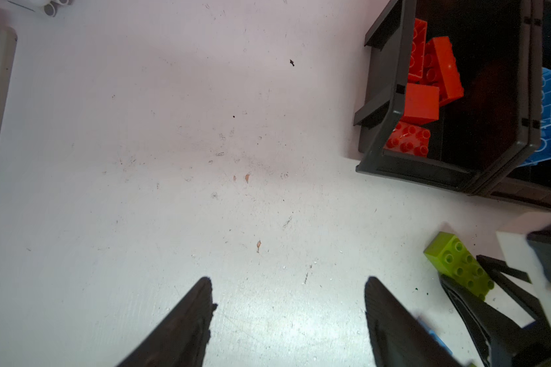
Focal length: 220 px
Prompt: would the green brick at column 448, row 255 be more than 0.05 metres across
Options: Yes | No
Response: No

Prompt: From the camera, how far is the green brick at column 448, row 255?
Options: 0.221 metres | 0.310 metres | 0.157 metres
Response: 0.221 metres

